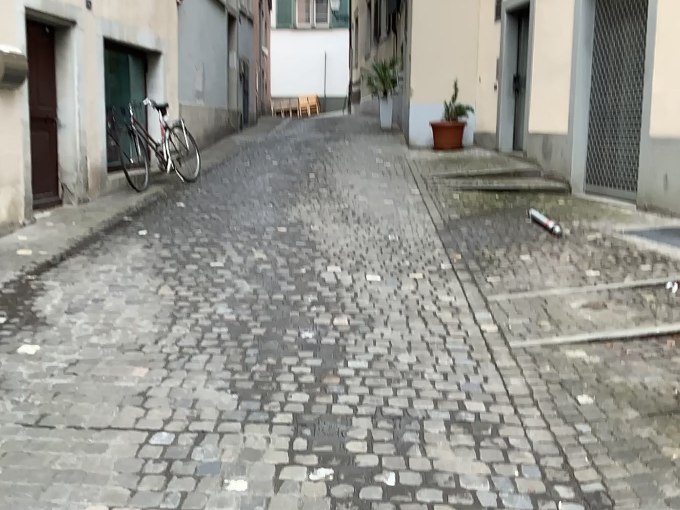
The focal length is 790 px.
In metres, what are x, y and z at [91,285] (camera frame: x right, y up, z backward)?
(-1.56, -0.19, -4.93)

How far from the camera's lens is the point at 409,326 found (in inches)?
171

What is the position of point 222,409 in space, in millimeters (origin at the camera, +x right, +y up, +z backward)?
(-484, -634, -3266)

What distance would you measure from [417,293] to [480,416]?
172 cm

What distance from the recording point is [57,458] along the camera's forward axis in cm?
283

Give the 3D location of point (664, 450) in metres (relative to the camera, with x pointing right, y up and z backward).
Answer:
(1.18, -0.71, -2.99)

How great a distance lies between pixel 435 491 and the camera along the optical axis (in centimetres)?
272

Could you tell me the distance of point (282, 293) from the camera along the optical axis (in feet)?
16.0

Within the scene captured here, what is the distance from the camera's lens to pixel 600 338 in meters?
4.14

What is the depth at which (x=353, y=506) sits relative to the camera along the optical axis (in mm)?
2608

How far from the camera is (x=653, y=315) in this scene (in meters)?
4.41

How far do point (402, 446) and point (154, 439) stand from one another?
931mm

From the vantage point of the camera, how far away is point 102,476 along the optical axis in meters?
2.72

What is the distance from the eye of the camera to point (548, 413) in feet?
10.9
